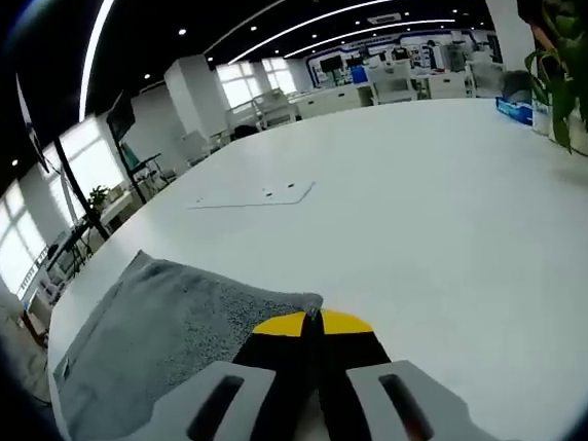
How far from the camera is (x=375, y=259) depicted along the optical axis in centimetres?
15.5

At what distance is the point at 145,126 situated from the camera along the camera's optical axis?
11.829 ft

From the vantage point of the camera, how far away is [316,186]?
288 mm

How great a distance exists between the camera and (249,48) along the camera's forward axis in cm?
426.1

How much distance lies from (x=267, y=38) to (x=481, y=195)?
590.2 centimetres

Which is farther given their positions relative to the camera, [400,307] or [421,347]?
[400,307]

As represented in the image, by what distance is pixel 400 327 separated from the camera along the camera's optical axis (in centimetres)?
10.5

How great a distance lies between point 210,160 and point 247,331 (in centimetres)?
83.4

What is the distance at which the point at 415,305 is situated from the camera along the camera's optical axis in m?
0.111

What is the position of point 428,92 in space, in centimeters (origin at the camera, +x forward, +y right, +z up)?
(169.0, 141.1, 136.9)

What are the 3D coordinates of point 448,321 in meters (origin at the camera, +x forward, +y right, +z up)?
(0.092, 0.088, -0.060)

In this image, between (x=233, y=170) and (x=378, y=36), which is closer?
(x=233, y=170)

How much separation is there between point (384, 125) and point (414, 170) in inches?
9.58

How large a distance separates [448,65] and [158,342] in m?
3.436

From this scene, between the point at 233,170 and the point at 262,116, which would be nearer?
the point at 233,170

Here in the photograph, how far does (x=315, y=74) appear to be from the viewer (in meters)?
5.476

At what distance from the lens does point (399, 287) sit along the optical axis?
0.127 metres

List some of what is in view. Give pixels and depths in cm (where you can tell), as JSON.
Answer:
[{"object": "plant", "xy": [573, 67]}, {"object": "towel", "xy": [161, 334], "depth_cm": 15.3}, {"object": "white table", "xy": [429, 200], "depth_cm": 18.0}]
